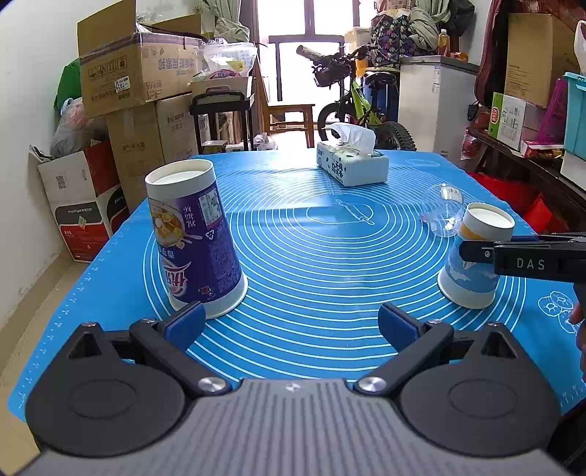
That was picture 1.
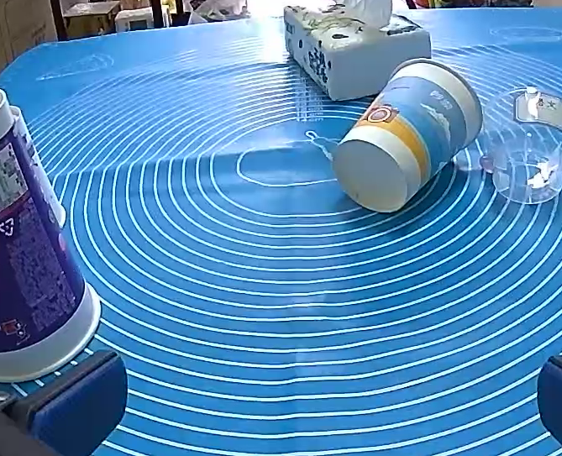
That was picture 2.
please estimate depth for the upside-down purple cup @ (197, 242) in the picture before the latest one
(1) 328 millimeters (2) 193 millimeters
2
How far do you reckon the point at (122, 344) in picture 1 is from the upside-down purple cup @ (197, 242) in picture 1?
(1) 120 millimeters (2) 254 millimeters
1
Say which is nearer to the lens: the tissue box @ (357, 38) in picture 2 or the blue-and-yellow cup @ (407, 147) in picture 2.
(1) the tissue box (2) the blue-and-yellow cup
2
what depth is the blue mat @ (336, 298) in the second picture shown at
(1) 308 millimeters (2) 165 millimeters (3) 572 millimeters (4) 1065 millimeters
1
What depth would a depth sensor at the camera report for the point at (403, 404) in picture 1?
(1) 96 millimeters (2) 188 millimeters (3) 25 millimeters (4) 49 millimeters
4
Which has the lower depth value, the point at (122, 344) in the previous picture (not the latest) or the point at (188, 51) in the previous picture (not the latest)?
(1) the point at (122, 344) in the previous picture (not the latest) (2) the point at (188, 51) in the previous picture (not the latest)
1
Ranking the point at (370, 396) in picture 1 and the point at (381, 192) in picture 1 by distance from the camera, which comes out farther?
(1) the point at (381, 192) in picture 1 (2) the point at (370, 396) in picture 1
1
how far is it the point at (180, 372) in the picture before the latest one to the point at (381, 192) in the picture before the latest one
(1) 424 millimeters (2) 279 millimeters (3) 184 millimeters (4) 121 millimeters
1
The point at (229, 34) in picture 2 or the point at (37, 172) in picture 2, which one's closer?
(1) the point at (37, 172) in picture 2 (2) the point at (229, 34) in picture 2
1
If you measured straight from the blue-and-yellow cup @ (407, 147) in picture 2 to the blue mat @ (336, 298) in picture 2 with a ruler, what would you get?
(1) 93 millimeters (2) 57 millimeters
1
